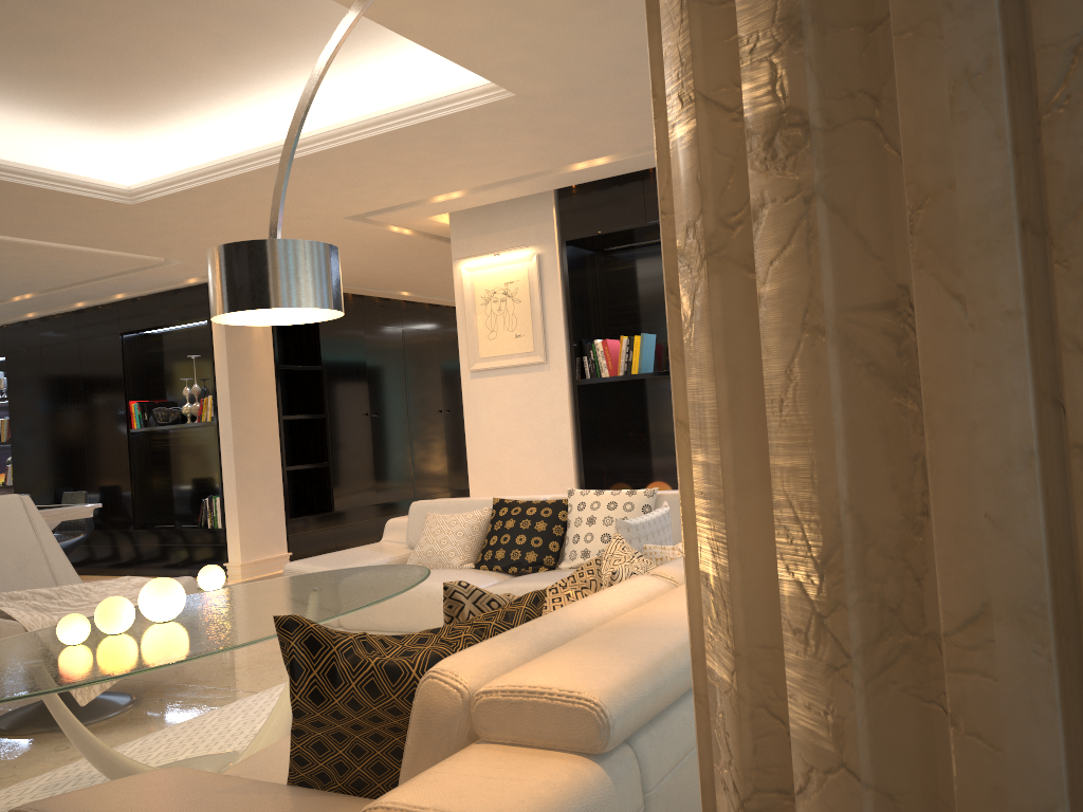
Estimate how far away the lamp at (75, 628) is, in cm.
278.2
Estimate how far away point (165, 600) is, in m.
2.982
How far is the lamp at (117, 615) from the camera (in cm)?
290.2
